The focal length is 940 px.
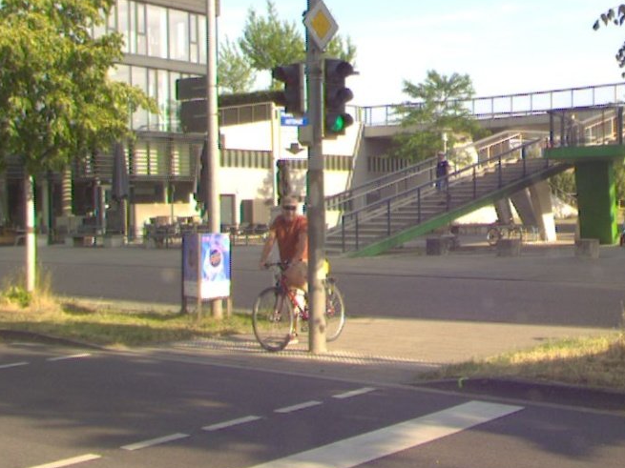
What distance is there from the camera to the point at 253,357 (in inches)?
409

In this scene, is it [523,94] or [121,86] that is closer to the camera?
[121,86]

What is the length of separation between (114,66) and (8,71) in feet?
4.93

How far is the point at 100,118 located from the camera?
13.9 m

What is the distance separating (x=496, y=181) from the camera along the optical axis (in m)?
32.4

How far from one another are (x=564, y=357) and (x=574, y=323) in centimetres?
420

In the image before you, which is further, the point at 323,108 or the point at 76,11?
the point at 76,11

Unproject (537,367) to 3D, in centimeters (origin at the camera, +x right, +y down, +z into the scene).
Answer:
(209, 119, 849)

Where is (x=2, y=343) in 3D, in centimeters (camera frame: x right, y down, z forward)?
(-365, 127, 1203)

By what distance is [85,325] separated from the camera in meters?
12.7

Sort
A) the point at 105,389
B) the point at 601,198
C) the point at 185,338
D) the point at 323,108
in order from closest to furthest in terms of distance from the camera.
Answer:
the point at 105,389
the point at 323,108
the point at 185,338
the point at 601,198

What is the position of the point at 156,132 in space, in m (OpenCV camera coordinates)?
(-7.23, -4.68, 46.27)

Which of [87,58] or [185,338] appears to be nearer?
[185,338]

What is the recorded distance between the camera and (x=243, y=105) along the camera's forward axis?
5541 cm

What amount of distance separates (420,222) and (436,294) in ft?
38.5

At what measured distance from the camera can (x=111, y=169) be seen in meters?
44.5

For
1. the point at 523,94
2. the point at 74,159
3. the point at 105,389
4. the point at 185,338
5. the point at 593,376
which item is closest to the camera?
the point at 593,376

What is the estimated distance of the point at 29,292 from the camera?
1504cm

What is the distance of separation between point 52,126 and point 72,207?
111ft

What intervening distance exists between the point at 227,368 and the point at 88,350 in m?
2.30

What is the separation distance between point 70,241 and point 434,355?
30.4 m

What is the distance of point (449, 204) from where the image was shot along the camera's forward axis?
100 feet

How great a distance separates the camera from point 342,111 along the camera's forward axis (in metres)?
10.4
